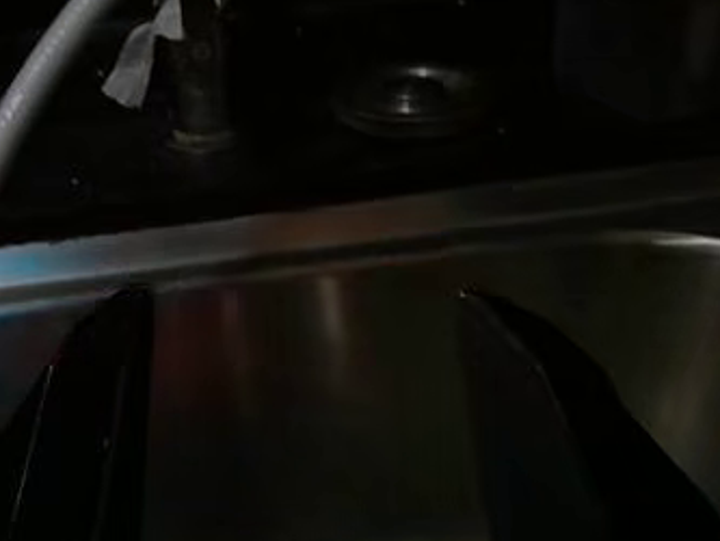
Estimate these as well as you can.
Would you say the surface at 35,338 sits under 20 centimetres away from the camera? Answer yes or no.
no
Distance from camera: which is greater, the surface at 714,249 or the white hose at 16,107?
the surface at 714,249
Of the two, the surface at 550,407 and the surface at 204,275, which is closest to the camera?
the surface at 550,407
